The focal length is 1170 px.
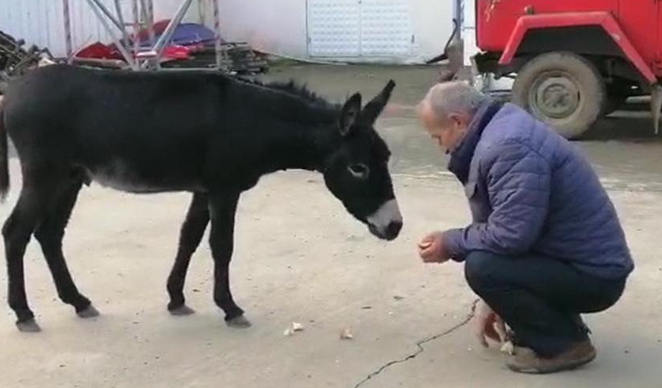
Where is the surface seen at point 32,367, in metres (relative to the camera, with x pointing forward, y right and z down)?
(5.32, -1.35, 0.79)

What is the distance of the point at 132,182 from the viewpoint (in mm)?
5750

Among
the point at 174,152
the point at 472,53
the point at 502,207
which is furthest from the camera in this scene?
the point at 472,53

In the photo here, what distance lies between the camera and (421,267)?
6809 mm

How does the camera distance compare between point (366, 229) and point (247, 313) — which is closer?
point (247, 313)

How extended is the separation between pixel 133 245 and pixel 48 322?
1.55m

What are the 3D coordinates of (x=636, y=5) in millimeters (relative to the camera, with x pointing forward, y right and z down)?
(10895, 2833, -1746)

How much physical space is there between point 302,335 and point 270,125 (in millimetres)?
1027

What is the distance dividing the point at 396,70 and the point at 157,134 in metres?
13.6

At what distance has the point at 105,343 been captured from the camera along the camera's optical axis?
18.5ft

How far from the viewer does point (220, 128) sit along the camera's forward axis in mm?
5617

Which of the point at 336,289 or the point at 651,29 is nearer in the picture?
the point at 336,289

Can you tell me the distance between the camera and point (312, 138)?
18.4ft

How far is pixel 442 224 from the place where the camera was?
312 inches

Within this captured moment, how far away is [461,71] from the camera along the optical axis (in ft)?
48.2

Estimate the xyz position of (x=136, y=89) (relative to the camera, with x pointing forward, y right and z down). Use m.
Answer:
(5.75, -0.95, -0.51)

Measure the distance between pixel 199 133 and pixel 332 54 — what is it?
581 inches

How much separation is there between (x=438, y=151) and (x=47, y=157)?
19.1 feet

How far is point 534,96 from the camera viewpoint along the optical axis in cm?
1158

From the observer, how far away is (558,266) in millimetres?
4860

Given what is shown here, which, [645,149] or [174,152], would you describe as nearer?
[174,152]

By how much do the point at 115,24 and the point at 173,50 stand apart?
1.31 metres

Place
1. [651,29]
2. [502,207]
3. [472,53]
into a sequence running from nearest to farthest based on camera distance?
[502,207], [651,29], [472,53]
